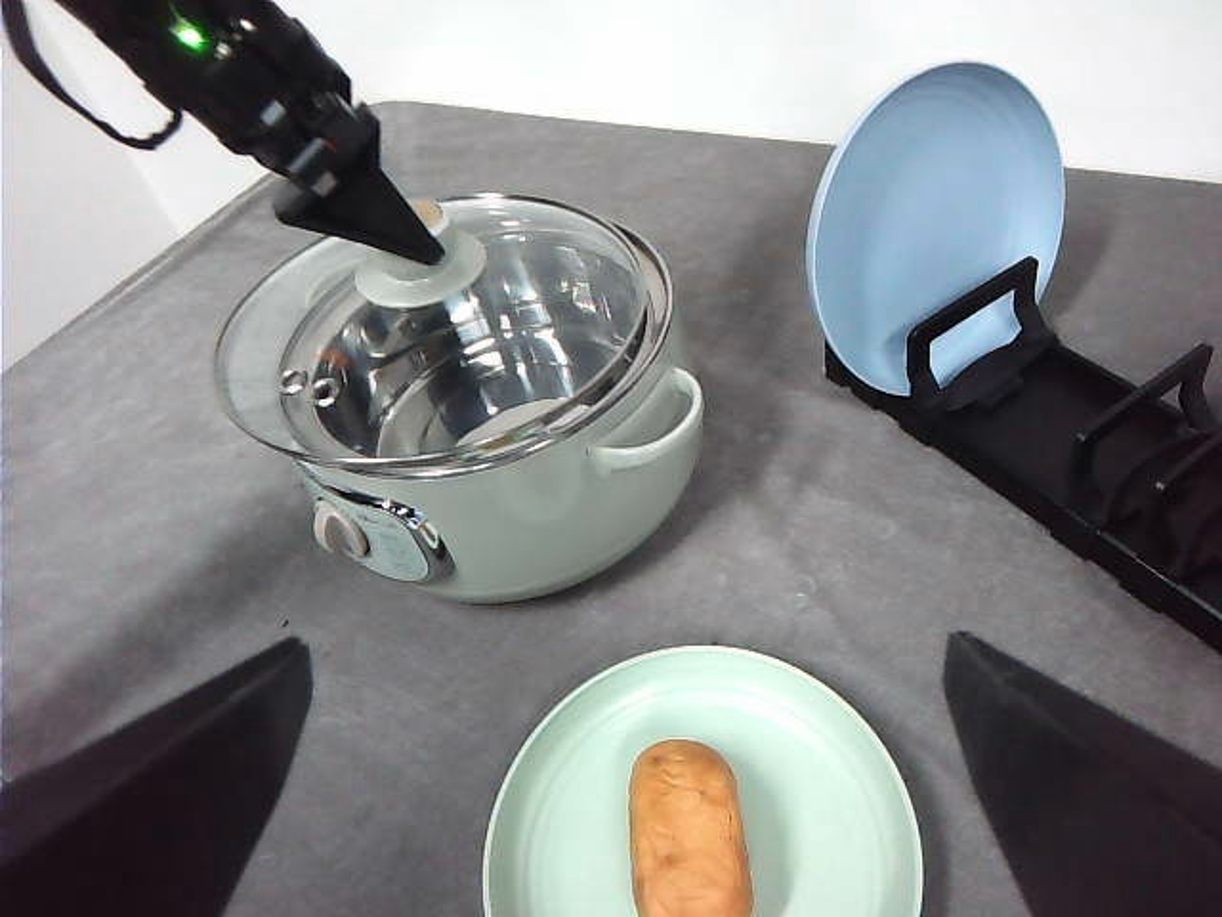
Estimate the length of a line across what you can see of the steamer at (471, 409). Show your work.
Physical span ≈ 20.2 cm
Edges: (421, 266), (537, 596)
Apparent span = √((537 - 421)² + (596 - 266)²) = 350 px
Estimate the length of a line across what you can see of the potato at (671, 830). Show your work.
Physical span ≈ 4.8 cm
Edges: (631, 834), (741, 825)
Apparent span = √((741 - 631)² + (834 - 825)²) = 110 px
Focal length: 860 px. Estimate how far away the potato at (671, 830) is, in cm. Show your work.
Depth = focal length × physical span / apparent span = 860 × 4.8 / 110 = 37.5 cm
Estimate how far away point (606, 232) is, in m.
0.551
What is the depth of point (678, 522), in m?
0.555
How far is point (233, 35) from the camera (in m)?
0.367
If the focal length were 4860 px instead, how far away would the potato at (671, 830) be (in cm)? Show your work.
Depth = focal length × physical span / apparent span = 4860 × 4.8 / 110 = 212.1 cm
